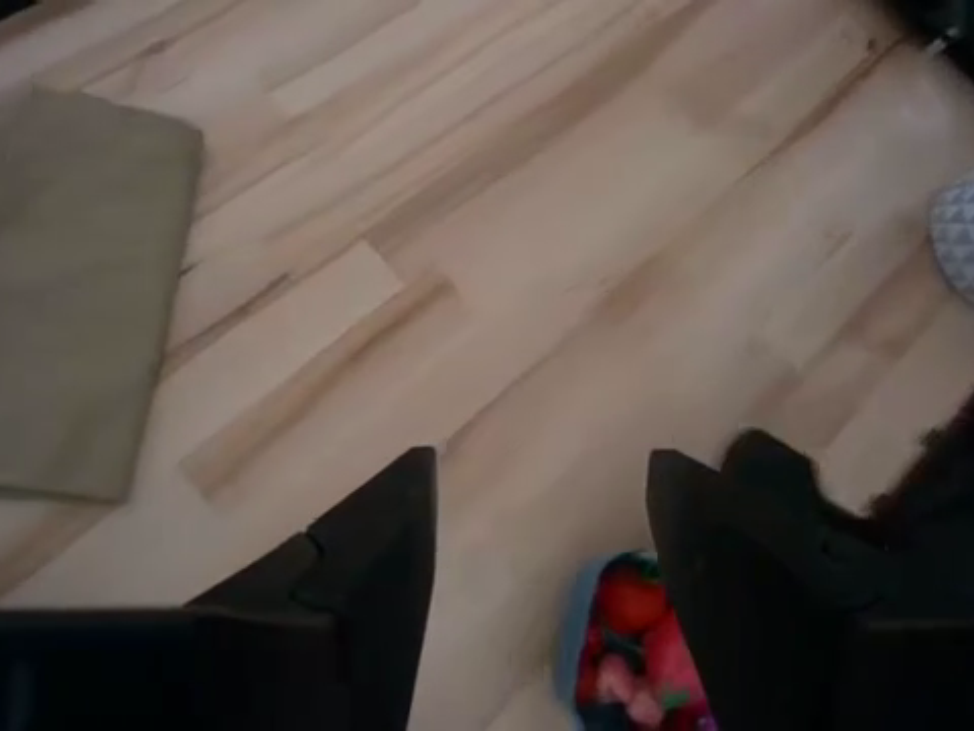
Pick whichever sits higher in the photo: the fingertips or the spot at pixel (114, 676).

the fingertips

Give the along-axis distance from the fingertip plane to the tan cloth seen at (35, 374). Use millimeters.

240mm

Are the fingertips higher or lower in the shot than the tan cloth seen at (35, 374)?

lower

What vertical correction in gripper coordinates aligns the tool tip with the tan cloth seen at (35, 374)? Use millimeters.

69mm down

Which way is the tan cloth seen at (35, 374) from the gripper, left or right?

left

